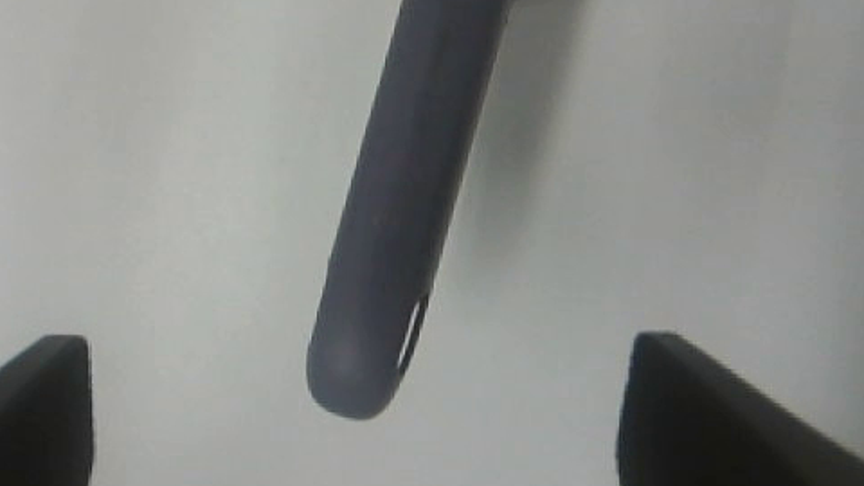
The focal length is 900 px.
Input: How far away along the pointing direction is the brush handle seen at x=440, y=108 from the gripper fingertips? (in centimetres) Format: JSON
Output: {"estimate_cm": 11.2}
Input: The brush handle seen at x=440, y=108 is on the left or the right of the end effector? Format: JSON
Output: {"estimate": "right"}
